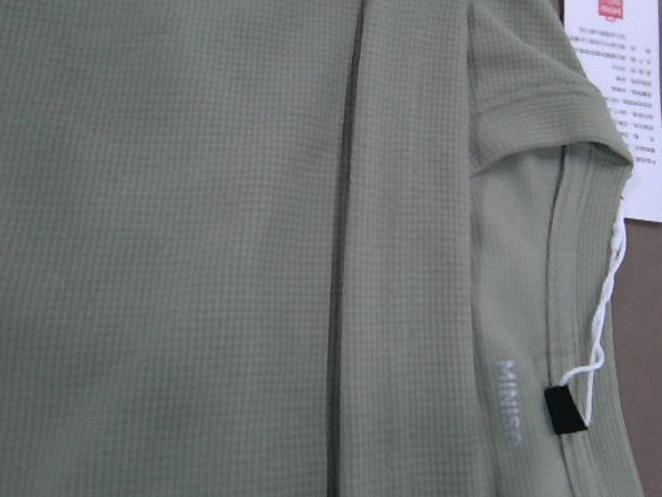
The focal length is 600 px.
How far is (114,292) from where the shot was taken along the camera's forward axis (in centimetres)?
16.8

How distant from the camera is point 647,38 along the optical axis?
0.237m

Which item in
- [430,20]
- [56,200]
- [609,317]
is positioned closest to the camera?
[56,200]

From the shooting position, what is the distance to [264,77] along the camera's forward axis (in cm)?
19.6

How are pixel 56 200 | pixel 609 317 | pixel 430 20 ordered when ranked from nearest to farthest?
pixel 56 200 → pixel 609 317 → pixel 430 20

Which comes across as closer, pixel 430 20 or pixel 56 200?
pixel 56 200

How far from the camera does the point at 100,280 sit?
0.550ft

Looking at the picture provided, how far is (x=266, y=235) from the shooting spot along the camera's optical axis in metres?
0.181

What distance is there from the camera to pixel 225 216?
18.0 cm

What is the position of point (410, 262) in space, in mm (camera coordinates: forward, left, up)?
(188, -25, -5)

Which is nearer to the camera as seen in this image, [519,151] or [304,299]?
[304,299]

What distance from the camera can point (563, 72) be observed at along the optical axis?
0.214m

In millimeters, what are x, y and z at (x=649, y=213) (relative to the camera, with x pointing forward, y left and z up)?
(216, -118, 13)

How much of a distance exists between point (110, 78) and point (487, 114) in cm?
12.4

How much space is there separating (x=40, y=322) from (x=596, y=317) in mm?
167

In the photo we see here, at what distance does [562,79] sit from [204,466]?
175mm

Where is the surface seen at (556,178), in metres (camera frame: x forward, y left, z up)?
(0.210, -0.080, 0.025)

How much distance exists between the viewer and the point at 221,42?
0.198 metres

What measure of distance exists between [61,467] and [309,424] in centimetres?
6.5

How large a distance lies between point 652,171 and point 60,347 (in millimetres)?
209

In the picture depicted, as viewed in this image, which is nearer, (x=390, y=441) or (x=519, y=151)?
(x=390, y=441)

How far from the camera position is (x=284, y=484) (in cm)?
16.5

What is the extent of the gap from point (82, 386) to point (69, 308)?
21mm
